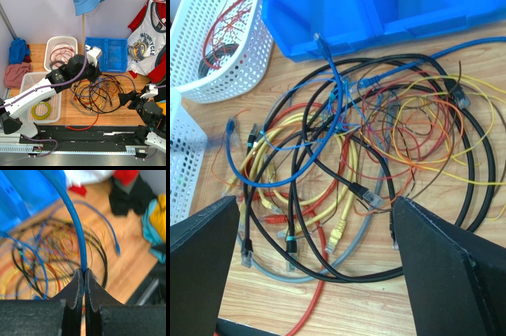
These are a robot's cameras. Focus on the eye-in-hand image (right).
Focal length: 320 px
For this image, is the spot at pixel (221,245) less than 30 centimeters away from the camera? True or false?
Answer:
true
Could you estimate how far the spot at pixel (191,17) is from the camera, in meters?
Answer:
approx. 0.674 meters
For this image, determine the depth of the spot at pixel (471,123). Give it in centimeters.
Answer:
approx. 36.2 centimeters
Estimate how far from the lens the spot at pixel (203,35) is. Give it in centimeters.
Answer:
approx. 69.2 centimeters
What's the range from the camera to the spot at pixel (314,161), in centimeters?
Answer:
approx. 41.1 centimeters
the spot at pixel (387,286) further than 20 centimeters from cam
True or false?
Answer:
true
